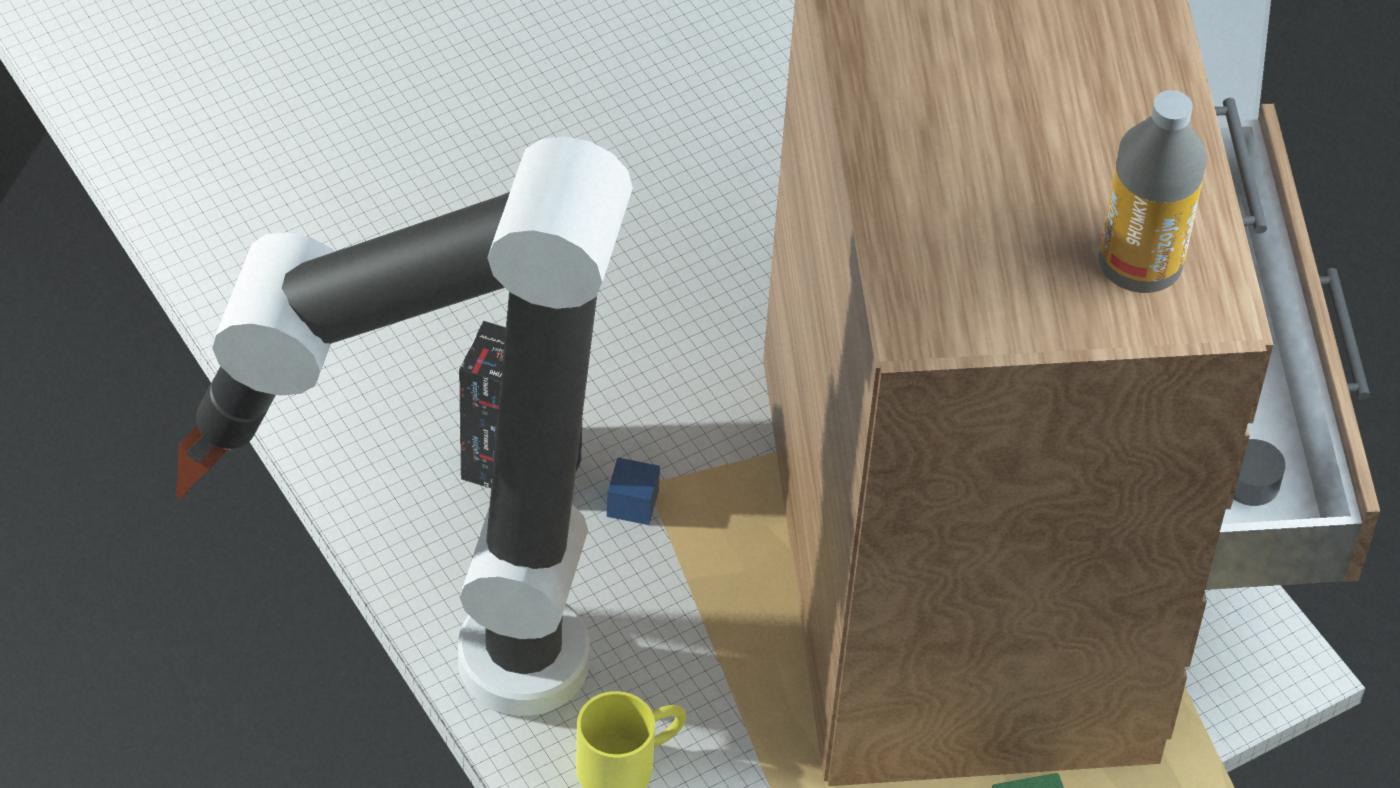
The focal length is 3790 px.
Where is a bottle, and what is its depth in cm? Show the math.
Pixel: (1153, 198)
Edge pixels: (1112, 182), (1197, 199)
Size in the image = sqrt((1197 - 1112)**2 + (199 - 182)**2) = 87 px
Actual size ~ 6.8 cm
Depth = focal length * actual size / size in the image = 3790 * 6.8 / 87 = 296.2 cm
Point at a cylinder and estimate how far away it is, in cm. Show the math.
Pixel: (1260, 474)
Edge pixels: (1253, 505), (1269, 443)
Size in the image = sqrt((1269 - 1253)**2 + (505 - 443)**2) = 64 px
Actual size ~ 5.8 cm
Depth = focal length * actual size / size in the image = 3790 * 5.8 / 64 = 343.5 cm
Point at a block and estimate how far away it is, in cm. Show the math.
Pixel: (633, 491)
Edge pixels: (627, 520), (638, 461)
Size in the image = sqrt((638 - 627)**2 + (520 - 461)**2) = 60 px
Actual size ~ 5.8 cm
Depth = focal length * actual size / size in the image = 3790 * 5.8 / 60 = 366.4 cm
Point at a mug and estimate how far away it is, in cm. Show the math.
Pixel: (620, 740)
Edge pixels: (577, 739), (669, 739)
Size in the image = 669 - 577 = 92 px
Actual size ~ 8.5 cm
Depth = focal length * actual size / size in the image = 3790 * 8.5 / 92 = 350.2 cm
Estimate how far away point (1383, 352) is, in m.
4.988
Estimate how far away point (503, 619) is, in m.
3.411
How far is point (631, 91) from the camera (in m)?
3.997
